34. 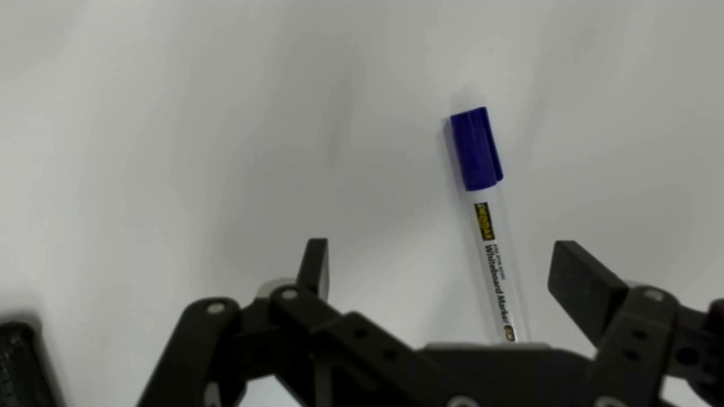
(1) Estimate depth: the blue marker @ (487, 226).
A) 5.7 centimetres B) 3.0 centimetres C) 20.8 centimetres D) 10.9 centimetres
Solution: C)
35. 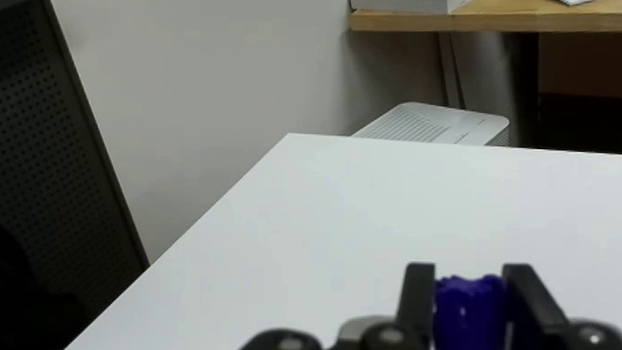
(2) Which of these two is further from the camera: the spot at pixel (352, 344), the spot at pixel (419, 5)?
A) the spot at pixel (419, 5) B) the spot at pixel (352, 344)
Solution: A)
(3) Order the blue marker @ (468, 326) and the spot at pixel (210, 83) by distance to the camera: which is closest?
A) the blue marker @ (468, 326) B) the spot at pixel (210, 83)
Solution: A)
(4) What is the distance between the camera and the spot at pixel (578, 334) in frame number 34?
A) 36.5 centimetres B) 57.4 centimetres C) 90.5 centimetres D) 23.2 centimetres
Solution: D)
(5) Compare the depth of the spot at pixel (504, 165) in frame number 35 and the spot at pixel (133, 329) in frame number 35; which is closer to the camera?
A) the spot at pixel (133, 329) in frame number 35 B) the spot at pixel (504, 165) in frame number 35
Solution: A)
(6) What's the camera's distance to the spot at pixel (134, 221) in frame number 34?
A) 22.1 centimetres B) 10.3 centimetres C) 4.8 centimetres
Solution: A)
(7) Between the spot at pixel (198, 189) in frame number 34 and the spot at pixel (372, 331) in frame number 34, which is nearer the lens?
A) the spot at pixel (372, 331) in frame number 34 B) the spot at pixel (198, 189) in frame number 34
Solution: A)
